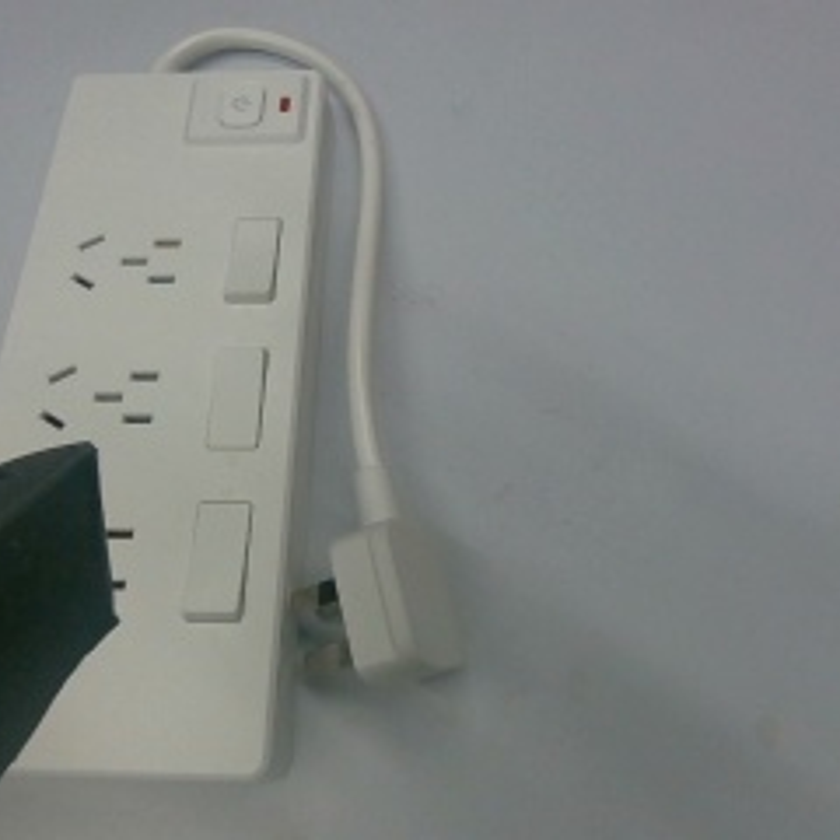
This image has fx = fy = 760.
Right or left: which direction should I push the power strip to widen its gap from the photo's centre line?

left

If tape were laid horizontally from the left edge of the picture, which would it reach only using more tape, the plug or the power strip?

the plug

